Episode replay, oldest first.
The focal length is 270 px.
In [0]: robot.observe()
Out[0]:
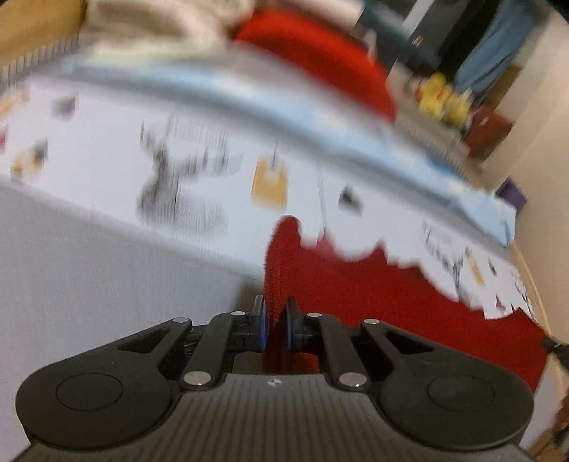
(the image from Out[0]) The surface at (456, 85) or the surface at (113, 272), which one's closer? surface at (113, 272)
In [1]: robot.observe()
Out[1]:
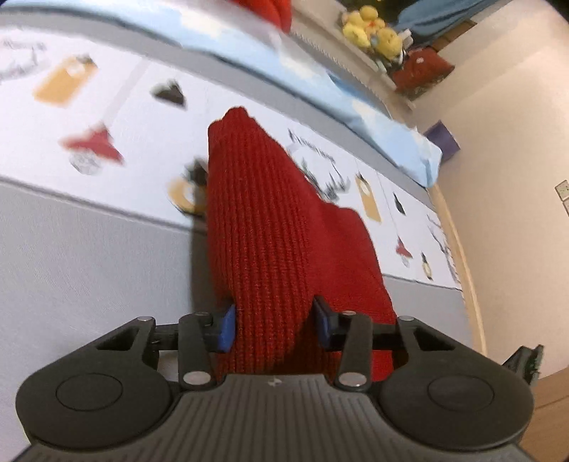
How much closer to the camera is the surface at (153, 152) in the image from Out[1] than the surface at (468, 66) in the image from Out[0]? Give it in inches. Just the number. 40.7
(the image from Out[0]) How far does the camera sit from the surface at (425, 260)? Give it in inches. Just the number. 20.4
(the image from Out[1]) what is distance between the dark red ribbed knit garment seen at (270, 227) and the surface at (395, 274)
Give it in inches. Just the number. 17.4
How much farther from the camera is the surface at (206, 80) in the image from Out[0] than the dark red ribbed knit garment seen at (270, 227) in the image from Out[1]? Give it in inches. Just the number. 17.5
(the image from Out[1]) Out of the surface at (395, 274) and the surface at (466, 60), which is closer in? surface at (395, 274)
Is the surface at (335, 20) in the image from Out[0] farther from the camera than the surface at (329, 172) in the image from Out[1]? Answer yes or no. yes
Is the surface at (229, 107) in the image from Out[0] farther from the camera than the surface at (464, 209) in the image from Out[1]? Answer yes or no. no
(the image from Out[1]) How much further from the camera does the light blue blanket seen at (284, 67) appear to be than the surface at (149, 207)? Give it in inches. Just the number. 14.0
